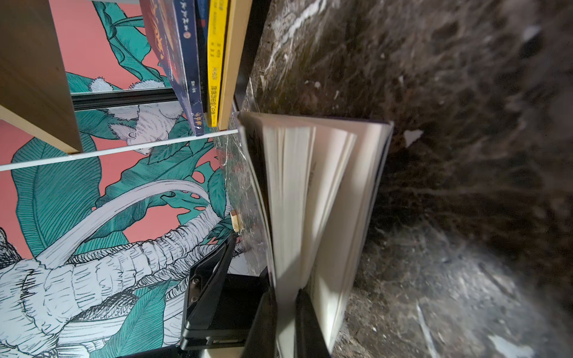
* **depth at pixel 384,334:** 5.1in
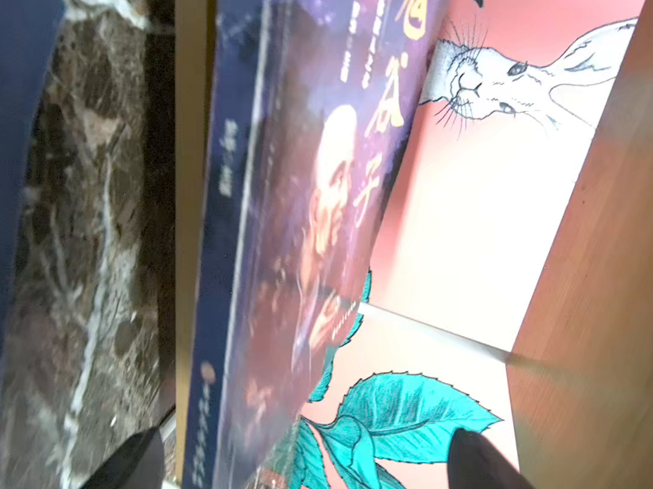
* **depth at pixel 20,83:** 3.2in
